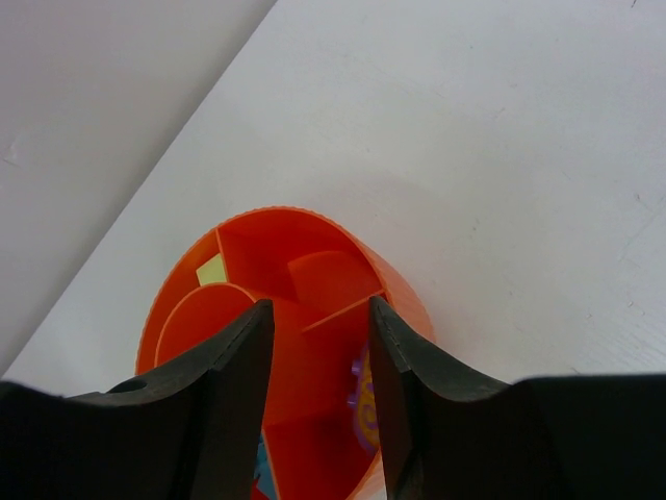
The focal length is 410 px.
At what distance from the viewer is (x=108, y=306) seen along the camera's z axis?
0.39 m

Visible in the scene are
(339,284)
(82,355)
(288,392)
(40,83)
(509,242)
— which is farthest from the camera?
(82,355)

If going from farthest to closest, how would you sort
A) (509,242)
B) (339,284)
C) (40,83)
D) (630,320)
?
(40,83) > (339,284) > (509,242) > (630,320)

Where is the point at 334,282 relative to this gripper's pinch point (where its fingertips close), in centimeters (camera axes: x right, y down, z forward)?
(0.5, 0.0, 11.2)

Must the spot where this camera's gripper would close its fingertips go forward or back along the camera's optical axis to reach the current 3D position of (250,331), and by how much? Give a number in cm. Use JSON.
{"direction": "back", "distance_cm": 4.2}

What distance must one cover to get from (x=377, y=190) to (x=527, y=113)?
0.349ft

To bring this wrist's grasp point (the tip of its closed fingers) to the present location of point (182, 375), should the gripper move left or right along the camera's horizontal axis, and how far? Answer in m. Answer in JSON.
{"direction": "left", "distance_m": 0.025}

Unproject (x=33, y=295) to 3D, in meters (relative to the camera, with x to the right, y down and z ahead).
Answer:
(-0.322, 0.045, 0.434)

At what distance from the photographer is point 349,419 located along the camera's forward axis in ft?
0.67

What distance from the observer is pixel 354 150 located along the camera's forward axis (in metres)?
0.31

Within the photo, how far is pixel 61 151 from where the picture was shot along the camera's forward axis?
37.1 centimetres

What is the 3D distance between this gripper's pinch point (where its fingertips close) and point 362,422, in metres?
0.07

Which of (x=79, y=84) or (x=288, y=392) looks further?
(x=79, y=84)

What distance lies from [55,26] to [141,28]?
2.54 inches

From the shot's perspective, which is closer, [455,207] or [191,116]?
[455,207]

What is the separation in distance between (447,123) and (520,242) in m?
0.10

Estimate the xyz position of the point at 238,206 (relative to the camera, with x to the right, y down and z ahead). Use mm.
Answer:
(-82, -39, 348)

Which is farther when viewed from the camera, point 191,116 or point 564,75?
point 191,116

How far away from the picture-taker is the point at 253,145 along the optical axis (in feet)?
1.18

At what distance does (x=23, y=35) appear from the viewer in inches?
12.13

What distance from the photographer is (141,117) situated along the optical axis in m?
0.40

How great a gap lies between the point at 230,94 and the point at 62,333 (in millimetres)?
295

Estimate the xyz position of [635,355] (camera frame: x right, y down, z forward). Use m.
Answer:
(0.146, 0.050, 0.198)

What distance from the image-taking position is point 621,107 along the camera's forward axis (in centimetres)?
23.1

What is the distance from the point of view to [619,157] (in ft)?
0.74

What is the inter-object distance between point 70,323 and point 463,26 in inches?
17.64

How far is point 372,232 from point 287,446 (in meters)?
0.15
